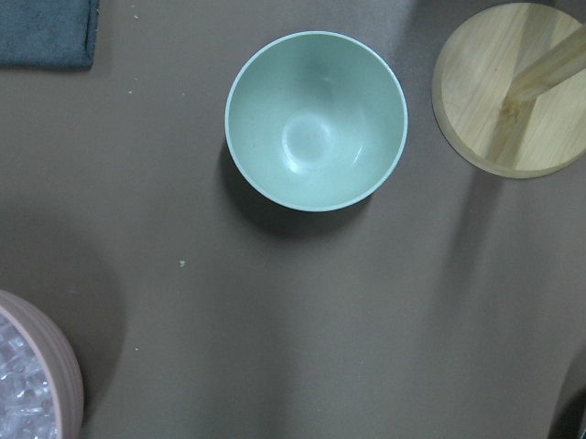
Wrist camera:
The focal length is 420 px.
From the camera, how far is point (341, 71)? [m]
About 0.34 m from the camera.
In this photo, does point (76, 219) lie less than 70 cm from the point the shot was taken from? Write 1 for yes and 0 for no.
1
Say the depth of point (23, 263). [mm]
365 mm.
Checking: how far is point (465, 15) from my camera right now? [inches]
I'd estimate 15 in.
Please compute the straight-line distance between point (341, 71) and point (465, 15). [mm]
131 mm
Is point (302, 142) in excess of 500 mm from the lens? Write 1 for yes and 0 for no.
0
